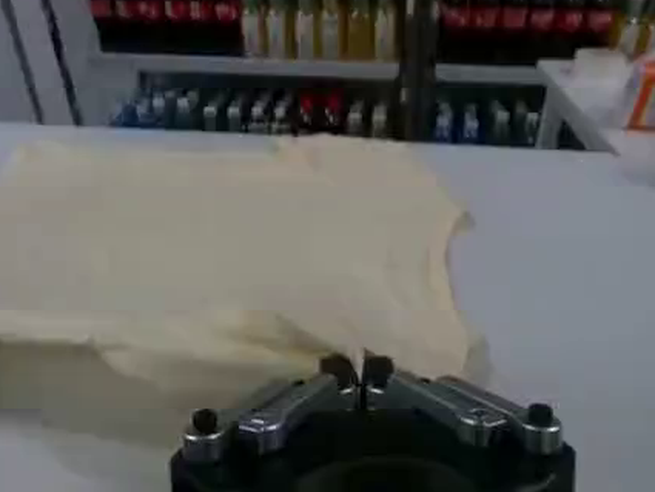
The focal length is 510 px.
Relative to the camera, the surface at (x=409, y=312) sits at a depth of 40.9 cm.
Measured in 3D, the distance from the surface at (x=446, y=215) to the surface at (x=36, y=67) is 224.6 cm.
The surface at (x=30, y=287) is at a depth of 43.6 cm.
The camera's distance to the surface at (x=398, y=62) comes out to 137.8 cm.
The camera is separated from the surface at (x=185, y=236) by 50.7 cm.
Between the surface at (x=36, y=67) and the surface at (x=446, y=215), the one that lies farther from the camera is the surface at (x=36, y=67).
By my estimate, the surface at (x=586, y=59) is 104.8 cm from the camera.
